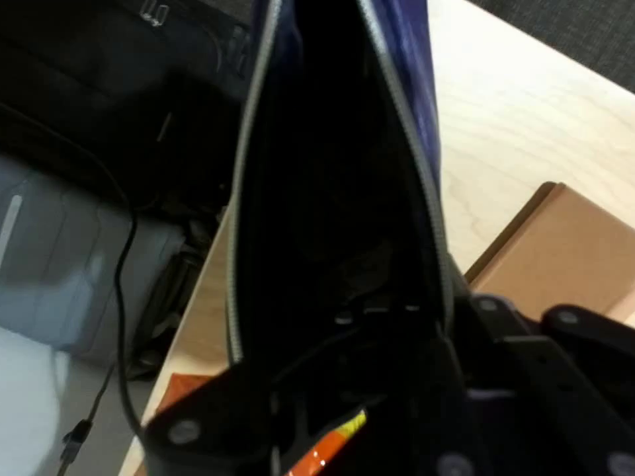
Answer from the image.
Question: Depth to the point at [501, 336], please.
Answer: About 4.3 in.

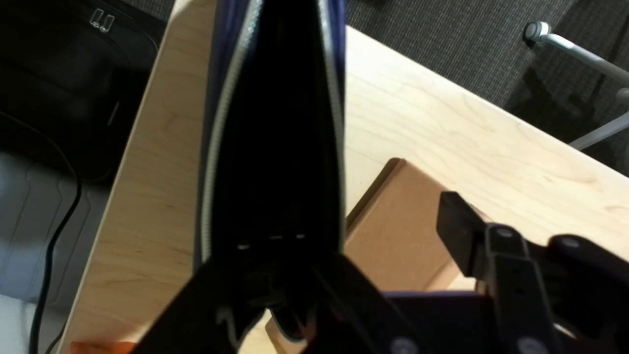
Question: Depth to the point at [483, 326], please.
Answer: About 3.3 in.

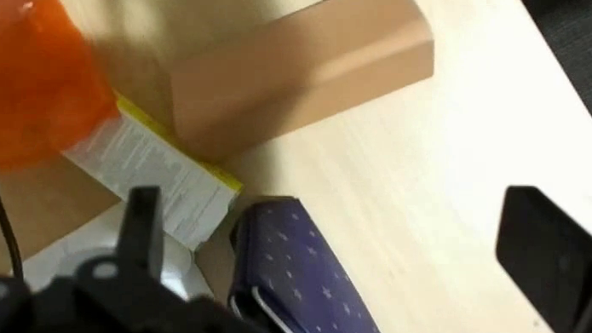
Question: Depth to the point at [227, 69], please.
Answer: About 15.6 in.

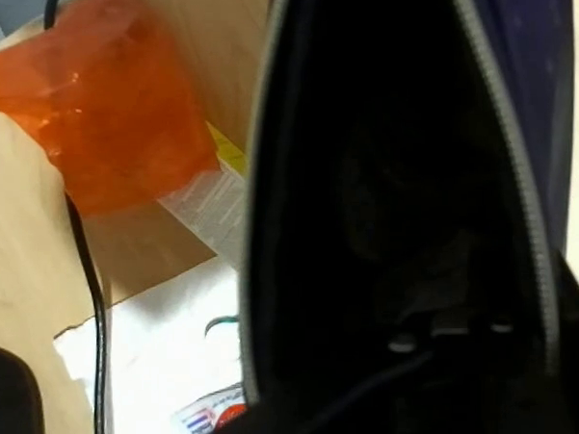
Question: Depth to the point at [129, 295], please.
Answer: About 20.6 in.

